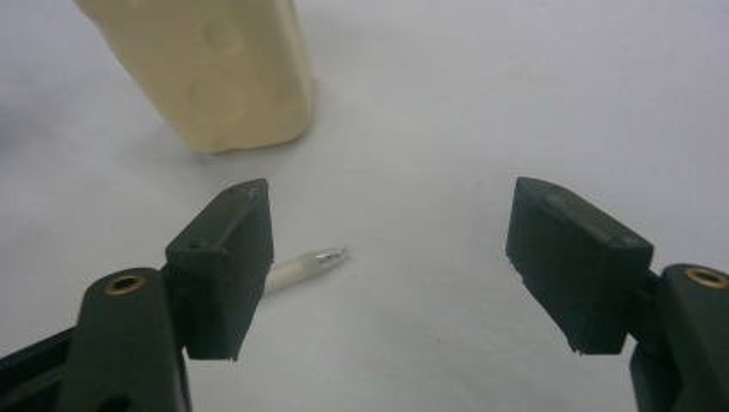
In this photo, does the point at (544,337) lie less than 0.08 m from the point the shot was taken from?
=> no
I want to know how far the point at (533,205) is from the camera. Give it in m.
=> 0.090 m
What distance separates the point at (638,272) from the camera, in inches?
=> 2.8 in
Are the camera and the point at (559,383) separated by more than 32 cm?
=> no
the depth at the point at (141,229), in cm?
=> 21.0 cm
